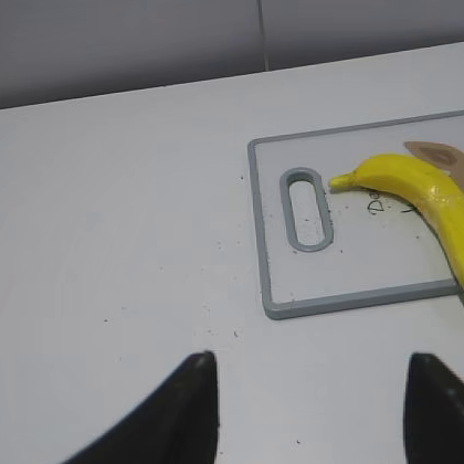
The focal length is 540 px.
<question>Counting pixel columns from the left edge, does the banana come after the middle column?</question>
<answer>yes</answer>
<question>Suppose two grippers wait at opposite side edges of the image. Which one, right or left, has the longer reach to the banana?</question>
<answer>left</answer>
